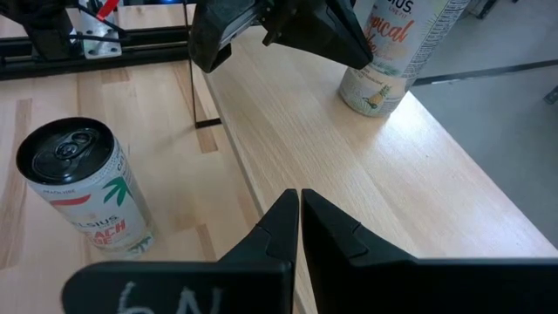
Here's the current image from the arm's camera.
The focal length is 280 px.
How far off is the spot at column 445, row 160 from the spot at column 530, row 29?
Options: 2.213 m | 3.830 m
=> 3.830 m
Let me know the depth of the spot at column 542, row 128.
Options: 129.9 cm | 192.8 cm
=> 192.8 cm
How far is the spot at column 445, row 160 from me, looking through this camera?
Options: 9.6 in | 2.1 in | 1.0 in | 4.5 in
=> 9.6 in
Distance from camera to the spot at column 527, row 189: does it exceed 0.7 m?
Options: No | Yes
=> Yes
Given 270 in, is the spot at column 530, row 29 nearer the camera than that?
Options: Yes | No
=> Yes
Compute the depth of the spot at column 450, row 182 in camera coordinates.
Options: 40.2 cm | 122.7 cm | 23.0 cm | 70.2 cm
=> 23.0 cm
